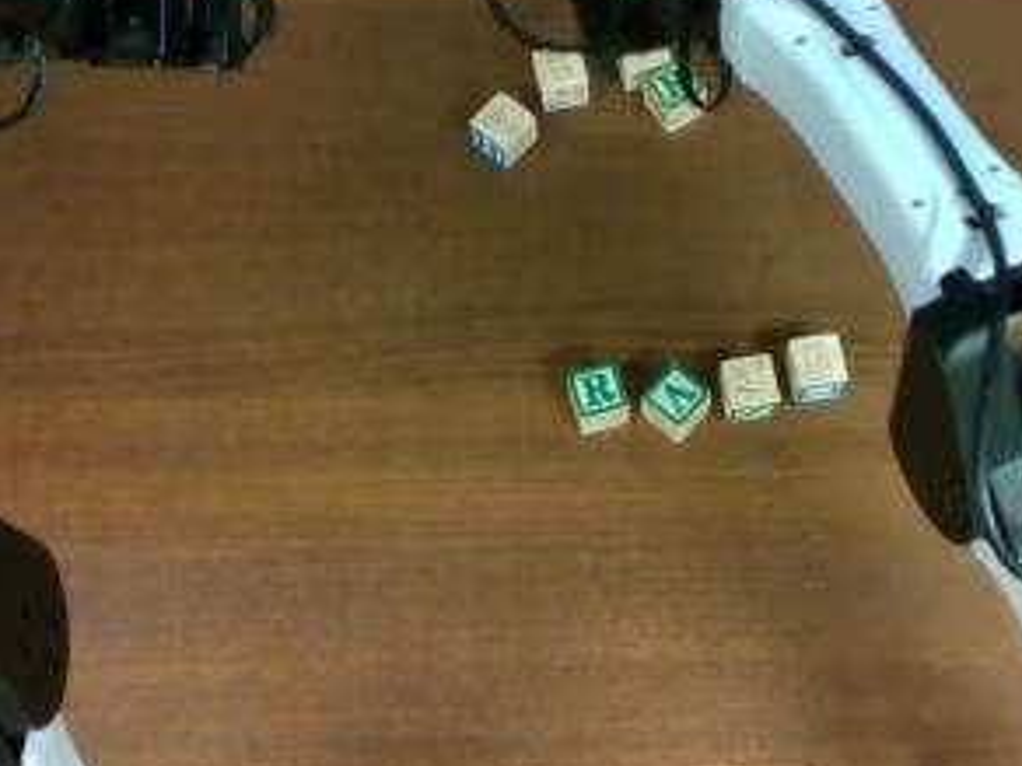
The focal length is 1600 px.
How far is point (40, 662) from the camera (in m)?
0.517
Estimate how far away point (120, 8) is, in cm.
69.2
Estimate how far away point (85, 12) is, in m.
0.676
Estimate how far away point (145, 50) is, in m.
0.689
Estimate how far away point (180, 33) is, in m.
0.703
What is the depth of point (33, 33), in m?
0.663
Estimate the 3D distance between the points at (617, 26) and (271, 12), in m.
0.194
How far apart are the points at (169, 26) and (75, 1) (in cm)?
4.1
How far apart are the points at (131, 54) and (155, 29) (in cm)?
1.6
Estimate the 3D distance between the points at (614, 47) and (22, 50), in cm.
31.1
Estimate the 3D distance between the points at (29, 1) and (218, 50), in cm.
8.6
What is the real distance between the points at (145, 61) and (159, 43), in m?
0.014
